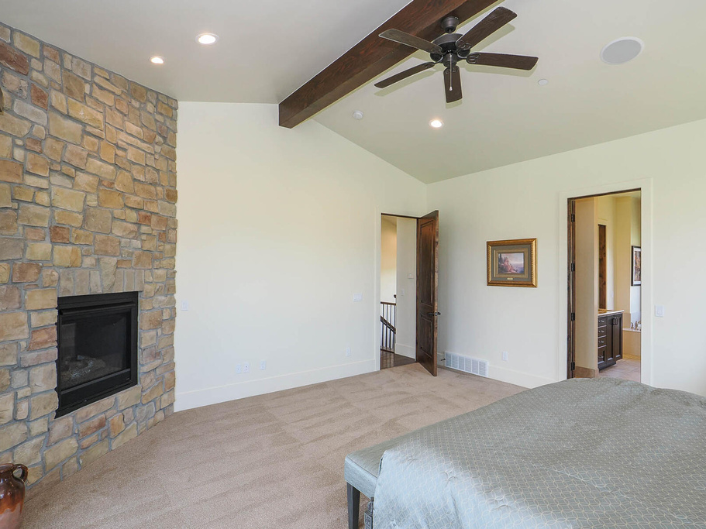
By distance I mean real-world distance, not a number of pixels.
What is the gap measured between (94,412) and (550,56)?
4490mm

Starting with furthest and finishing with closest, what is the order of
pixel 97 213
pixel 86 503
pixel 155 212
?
pixel 155 212 > pixel 97 213 > pixel 86 503

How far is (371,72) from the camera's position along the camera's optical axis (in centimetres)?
328

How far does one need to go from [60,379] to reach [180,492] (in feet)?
3.98

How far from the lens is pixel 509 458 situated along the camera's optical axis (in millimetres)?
1581

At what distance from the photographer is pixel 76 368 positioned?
309 centimetres

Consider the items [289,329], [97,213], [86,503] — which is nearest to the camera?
[86,503]

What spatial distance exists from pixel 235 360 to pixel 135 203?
6.40 ft

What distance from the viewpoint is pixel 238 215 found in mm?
4502

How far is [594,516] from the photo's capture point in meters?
1.21

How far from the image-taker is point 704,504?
1246mm

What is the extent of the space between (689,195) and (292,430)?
4.27 meters

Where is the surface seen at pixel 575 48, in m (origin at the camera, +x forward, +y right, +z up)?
(2.94, 1.69, 1.64)

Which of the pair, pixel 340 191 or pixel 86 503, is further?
pixel 340 191

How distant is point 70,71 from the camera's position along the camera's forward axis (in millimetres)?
2992

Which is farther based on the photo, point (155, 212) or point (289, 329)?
point (289, 329)

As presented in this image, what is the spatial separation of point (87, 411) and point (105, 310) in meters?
0.77

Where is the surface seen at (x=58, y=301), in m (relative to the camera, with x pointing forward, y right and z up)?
(2.87, -2.07, -0.26)

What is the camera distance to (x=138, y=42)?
2972mm

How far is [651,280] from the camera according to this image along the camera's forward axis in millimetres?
3824

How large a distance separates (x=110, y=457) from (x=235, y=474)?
1074 mm

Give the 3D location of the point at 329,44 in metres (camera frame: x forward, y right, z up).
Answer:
(3.25, -0.18, 1.80)
